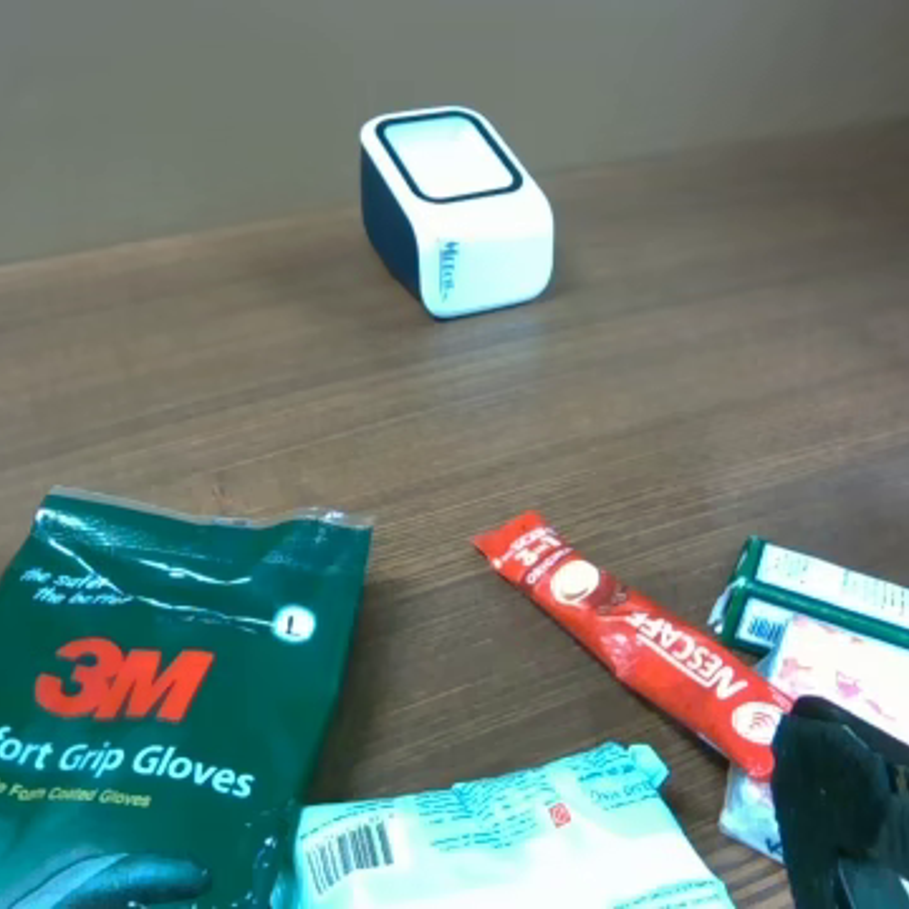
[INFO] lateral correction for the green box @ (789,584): Right.
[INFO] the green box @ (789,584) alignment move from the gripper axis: 148 mm to the right / 90 mm down.
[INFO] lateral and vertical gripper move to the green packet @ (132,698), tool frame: 71 mm to the left / 111 mm down.
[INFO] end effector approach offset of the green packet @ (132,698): 128 mm.
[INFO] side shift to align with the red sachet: 98 mm to the right.
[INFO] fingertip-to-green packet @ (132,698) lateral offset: 71 mm to the left.
